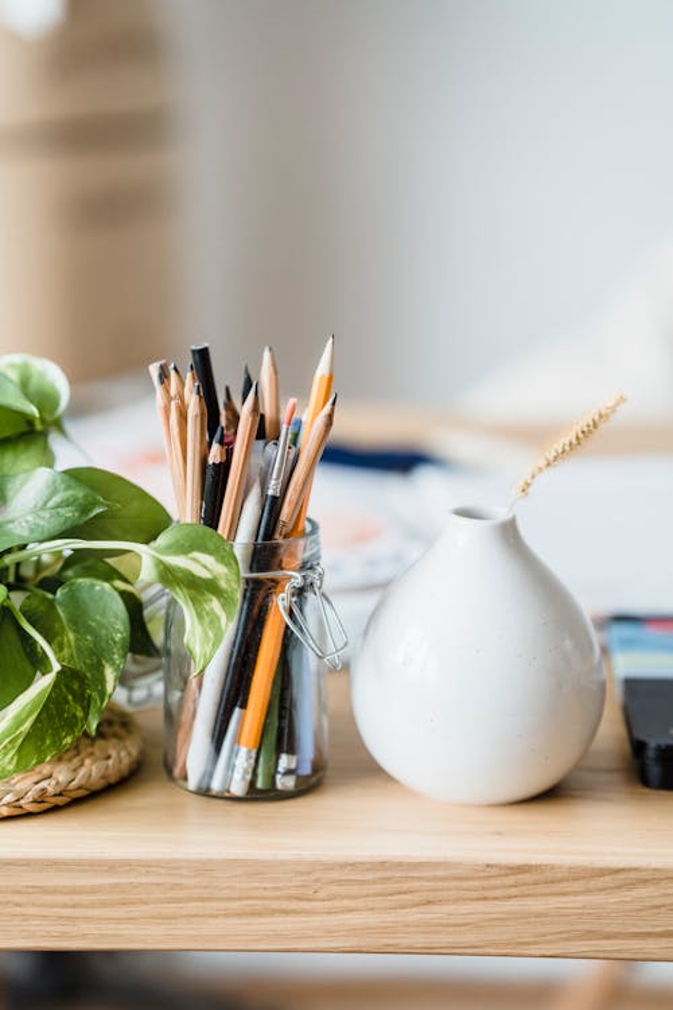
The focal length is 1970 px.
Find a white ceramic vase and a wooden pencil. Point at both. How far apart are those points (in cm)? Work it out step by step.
White ceramic vase: at (478, 669), depth: about 76.3 cm
Wooden pencil: at (273, 614), depth: about 77.8 cm
Difference across the image: about 8.2 cm
Depth difference = 77.8 - 76.3 = 1.5 cm
Straight-line distance = sqrt(difference across the image^2 + depth difference^2) = sqrt(8.2^2 + 1.5^2) = 8.3 cm
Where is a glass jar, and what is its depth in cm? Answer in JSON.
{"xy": [259, 682], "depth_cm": 77.0}
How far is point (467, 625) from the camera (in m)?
0.77
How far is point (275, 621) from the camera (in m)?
0.78
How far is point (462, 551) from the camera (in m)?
0.78
